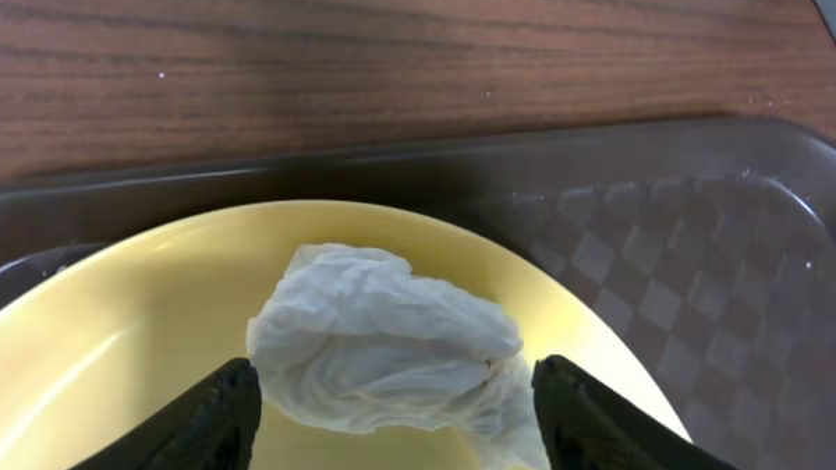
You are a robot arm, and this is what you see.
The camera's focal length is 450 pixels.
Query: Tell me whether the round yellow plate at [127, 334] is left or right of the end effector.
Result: left
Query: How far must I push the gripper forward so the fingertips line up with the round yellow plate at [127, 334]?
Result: 0.013m
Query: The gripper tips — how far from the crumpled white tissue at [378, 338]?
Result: 0.009m
